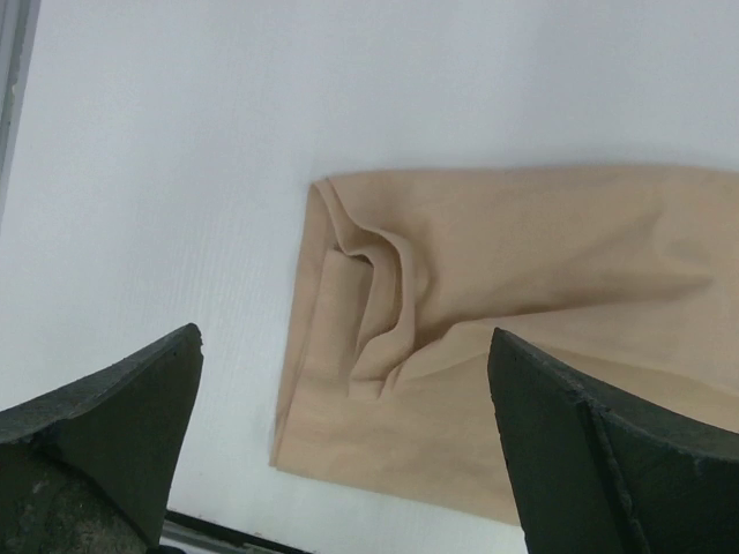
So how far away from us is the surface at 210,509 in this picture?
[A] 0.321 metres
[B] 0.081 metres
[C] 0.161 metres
[A]
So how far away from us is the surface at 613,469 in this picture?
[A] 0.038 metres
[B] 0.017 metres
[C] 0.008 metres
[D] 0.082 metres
[D]
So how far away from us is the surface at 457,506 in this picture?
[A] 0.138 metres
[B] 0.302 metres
[B]
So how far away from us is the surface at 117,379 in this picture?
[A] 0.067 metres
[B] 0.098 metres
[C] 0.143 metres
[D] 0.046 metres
[B]
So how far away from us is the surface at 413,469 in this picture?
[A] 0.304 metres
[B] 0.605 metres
[A]
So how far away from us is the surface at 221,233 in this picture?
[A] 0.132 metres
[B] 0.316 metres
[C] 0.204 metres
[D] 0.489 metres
[B]
